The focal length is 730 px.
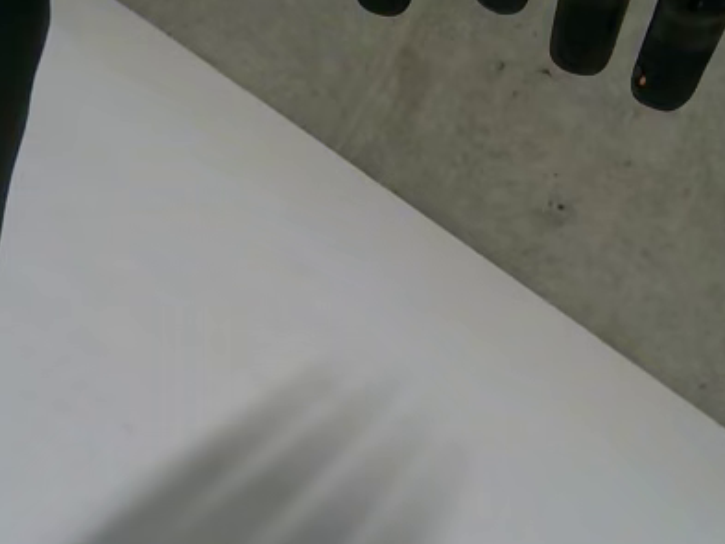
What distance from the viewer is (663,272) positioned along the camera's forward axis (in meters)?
0.62

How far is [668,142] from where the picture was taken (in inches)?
23.51

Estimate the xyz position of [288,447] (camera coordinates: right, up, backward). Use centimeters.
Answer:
(-3.2, -7.5, -31.1)

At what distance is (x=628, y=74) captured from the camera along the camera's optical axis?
600 mm

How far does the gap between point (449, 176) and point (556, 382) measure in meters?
0.24

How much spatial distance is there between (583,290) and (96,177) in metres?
0.42

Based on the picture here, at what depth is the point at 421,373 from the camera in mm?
424

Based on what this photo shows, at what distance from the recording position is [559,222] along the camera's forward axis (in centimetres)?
64.6

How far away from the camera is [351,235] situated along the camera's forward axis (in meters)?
0.55

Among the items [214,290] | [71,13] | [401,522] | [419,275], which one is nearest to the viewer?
[401,522]

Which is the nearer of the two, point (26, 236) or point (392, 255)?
point (26, 236)

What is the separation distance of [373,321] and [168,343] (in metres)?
0.15

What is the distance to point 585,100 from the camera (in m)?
0.62

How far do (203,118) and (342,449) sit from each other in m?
0.36

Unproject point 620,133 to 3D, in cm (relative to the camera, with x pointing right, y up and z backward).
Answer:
(21.7, 11.6, -61.1)

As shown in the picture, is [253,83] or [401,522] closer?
[401,522]

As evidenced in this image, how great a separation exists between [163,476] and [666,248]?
491 mm

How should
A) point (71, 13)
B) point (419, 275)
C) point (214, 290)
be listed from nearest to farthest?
1. point (214, 290)
2. point (419, 275)
3. point (71, 13)

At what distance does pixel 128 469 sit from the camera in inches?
10.16

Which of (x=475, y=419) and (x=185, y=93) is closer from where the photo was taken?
(x=475, y=419)

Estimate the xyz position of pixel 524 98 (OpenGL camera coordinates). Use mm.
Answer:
(142, 152, -637)

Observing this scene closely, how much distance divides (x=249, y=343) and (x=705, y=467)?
0.36 m

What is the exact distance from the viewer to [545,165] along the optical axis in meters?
0.64
